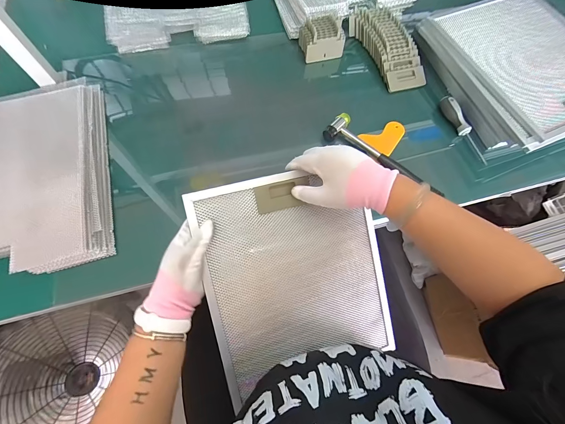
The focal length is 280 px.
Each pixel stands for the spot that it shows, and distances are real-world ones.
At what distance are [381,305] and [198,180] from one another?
2.428ft

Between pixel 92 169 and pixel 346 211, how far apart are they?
42.6 centimetres

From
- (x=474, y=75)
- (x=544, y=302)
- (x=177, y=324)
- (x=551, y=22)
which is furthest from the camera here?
(x=551, y=22)

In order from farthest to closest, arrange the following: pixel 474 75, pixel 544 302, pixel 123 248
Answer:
pixel 123 248
pixel 474 75
pixel 544 302

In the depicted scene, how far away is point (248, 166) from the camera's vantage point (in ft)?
3.590

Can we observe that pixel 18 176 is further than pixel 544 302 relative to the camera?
Yes

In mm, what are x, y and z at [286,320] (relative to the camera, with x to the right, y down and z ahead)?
(6, 177, 454)

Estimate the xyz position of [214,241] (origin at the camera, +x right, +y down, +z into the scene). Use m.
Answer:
(-0.092, 0.041, 0.380)

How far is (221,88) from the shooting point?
3.891 feet

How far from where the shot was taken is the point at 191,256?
343 millimetres

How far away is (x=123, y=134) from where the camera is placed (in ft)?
3.242

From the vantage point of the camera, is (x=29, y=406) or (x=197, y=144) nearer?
(x=29, y=406)

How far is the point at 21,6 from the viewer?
2.176 feet

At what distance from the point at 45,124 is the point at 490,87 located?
0.814m

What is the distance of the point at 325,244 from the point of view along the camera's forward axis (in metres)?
0.462

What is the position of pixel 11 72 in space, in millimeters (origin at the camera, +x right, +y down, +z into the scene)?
(-524, -271, 543)

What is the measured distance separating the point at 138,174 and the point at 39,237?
1.524 feet

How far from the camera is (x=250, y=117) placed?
101.5 centimetres

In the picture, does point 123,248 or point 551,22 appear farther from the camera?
point 123,248

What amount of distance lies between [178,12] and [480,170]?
711 millimetres

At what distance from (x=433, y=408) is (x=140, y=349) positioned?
0.305 meters

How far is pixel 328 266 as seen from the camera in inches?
18.42

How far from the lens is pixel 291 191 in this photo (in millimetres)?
409
